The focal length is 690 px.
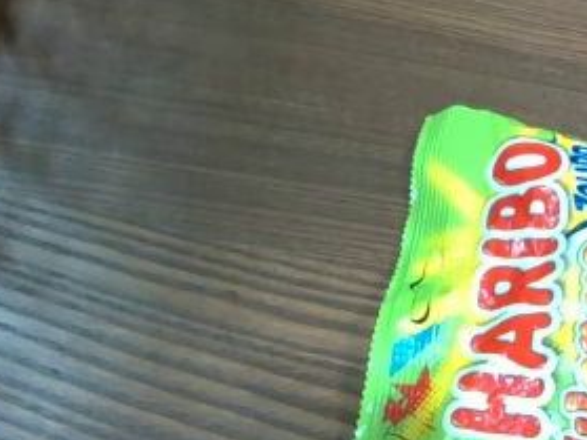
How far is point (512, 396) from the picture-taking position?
0.568 ft

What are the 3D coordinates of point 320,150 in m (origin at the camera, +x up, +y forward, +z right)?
(0.025, 0.251, 0.010)

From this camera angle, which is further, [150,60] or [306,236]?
[150,60]

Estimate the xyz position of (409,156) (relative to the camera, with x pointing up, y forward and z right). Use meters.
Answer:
(0.023, 0.251, 0.043)

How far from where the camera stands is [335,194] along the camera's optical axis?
0.791 feet

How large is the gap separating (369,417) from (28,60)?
0.185 meters

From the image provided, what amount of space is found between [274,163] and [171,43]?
0.070 m

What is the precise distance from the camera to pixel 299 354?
0.689 ft

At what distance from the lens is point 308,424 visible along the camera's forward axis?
0.199 metres

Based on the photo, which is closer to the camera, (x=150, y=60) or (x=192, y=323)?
(x=192, y=323)

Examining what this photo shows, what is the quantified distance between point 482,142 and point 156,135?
11.6cm

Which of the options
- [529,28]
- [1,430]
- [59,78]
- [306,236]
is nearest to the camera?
[1,430]

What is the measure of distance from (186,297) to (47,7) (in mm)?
142

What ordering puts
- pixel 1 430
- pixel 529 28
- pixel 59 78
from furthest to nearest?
1. pixel 529 28
2. pixel 59 78
3. pixel 1 430

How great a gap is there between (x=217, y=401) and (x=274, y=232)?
60 millimetres

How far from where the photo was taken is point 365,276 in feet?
0.737

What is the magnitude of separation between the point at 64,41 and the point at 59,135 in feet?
0.151

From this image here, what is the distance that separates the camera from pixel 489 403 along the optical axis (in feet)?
0.573

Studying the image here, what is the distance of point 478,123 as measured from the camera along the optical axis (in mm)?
243

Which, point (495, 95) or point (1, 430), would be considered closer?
point (1, 430)

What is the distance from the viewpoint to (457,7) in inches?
11.53

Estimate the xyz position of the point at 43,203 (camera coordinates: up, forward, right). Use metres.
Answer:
(0.005, 0.236, -0.083)

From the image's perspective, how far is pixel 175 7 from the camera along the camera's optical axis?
0.287 meters
